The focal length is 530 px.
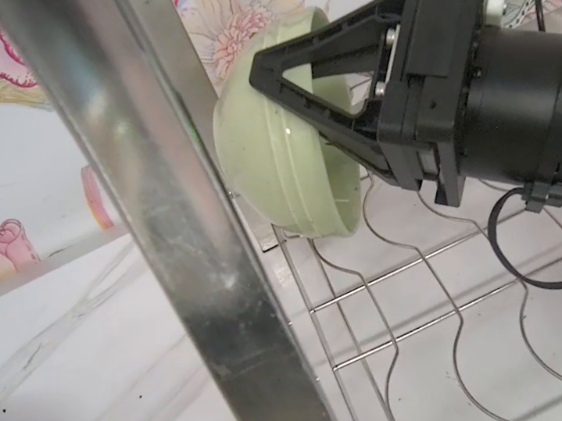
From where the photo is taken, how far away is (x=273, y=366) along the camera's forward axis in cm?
11.5

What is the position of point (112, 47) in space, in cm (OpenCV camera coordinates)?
(-2.7, -2.5, 10.0)

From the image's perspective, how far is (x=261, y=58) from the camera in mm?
262

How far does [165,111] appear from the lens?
0.104m

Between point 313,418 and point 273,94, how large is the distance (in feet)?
0.551

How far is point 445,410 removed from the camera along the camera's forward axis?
273 mm

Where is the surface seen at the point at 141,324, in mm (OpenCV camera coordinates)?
(-101, 81, 403)

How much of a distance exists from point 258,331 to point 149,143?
0.041 m

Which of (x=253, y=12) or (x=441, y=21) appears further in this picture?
(x=253, y=12)

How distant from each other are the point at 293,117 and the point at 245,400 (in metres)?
0.166

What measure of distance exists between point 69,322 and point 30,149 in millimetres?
142

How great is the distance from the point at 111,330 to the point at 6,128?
0.586 ft

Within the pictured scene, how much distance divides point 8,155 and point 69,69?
425mm

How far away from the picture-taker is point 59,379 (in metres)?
0.395

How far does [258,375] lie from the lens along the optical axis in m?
0.115

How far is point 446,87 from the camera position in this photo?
0.594ft

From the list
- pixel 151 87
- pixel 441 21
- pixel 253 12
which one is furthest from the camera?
pixel 253 12

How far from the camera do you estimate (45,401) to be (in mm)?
385

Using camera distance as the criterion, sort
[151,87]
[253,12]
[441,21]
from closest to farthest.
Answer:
[151,87] < [441,21] < [253,12]

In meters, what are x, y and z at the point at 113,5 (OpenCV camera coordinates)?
(-0.026, -0.030, 0.098)

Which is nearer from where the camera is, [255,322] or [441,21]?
[255,322]

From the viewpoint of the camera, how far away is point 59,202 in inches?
20.17
